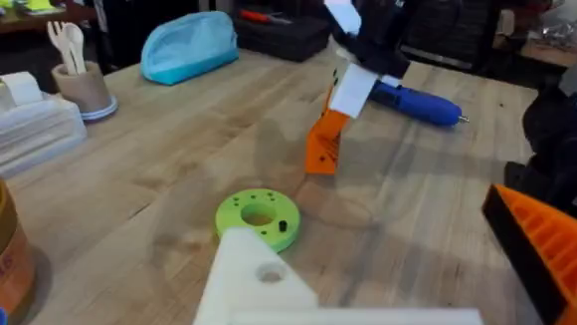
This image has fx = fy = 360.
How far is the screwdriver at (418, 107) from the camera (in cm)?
59.6
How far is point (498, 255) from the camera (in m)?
0.398
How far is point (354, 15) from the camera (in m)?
0.336
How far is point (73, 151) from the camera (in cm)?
47.2
